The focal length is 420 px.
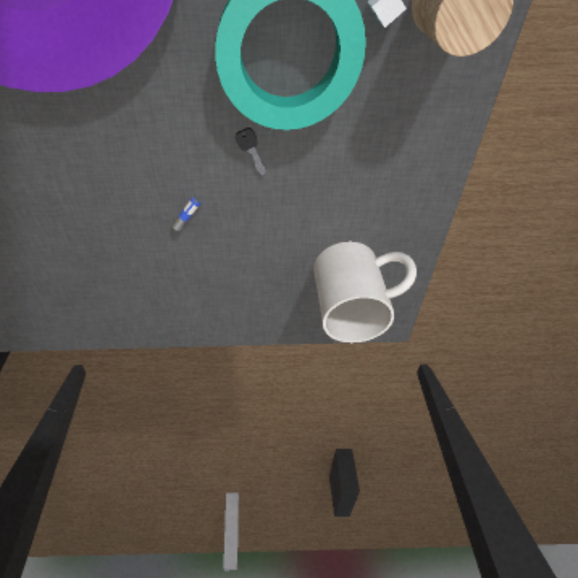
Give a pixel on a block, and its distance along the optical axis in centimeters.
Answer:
(386, 5), 30.6 centimeters

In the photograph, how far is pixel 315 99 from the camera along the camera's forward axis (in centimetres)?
34.2

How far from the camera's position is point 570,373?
210.6 cm

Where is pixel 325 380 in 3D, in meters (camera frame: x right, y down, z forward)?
(0.165, 0.435, 2.022)

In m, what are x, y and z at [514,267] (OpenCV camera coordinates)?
(0.803, -0.077, 1.579)

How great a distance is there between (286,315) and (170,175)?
243 millimetres

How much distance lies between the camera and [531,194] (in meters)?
1.36

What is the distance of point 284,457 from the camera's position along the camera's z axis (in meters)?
2.60

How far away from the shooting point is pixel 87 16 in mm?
299

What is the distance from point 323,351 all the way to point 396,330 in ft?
4.21

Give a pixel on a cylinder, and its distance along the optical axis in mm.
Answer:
[462, 5], 277 mm

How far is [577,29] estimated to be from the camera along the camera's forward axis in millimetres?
1038

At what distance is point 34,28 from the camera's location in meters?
0.30

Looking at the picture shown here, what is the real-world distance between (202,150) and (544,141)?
119.7 centimetres

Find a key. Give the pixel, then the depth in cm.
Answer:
[251, 146], 38.6 cm

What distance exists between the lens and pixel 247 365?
1902 millimetres
